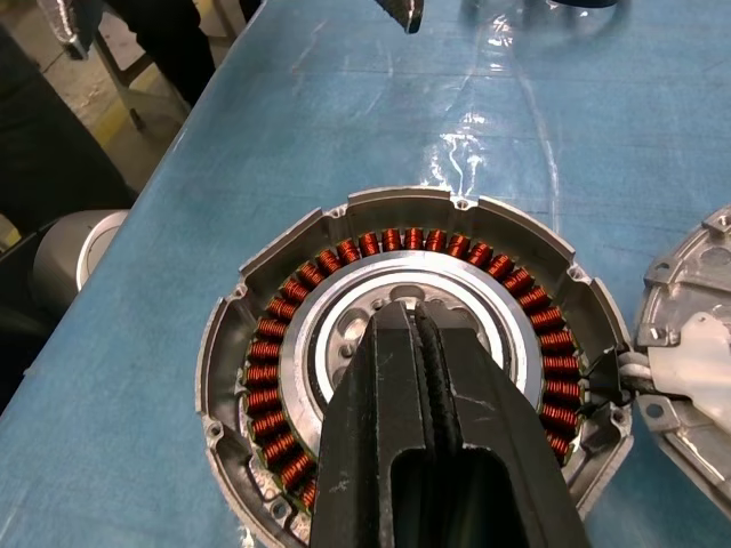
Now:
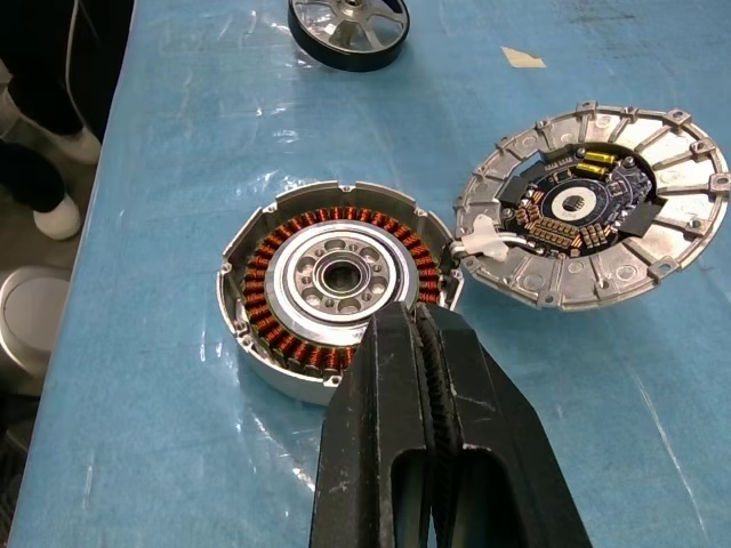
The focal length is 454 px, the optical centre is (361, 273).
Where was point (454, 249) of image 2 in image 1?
[626, 367]
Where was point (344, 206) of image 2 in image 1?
[452, 231]
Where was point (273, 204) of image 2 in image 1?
[342, 207]
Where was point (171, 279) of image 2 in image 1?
[205, 274]
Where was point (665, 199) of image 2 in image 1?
out of view
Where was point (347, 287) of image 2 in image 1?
hidden
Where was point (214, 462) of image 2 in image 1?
out of view
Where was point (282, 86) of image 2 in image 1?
[430, 44]
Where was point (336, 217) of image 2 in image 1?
[433, 247]
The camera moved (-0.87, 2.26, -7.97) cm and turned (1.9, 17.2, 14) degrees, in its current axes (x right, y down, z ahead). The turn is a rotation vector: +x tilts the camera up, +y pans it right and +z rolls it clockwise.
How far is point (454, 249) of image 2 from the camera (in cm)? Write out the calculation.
In image 1: (626, 367)
Lens distortion: small
Without the rotation = (626, 367) rotated by (-1.9, -17.2, -14) degrees = (483, 327)
Parallax in y = 327 − 249 = 78 px
Pixels from centre = 327 − 273 = 54 px
Depth = (focal length × move down − pixels from centre × move ahead) / parallax = (454 × 2.26 − 54 × (-7.97)) / 78 = (1026.04 − (-430.38)) / 78 = 1456.42 / 78 = 18.7 cm
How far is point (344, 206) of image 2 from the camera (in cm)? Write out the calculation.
In image 1: (452, 231)
Lens distortion: small
Without the rotation = (452, 231) rotated by (-1.9, -17.2, -14) degrees = (305, 243)
Parallax in x = 305 − 344 = -39 px
Pixels from centre = 305 − 361 = -56 px
Depth = (focal length × move right − pixels from centre × move ahead) / parallax = (454 × (-0.87) − (-56) × (-7.97)) / (-39) = (-394.98 − 446.32) / (-39) = -841.3 / (-39) = 21.6 cm
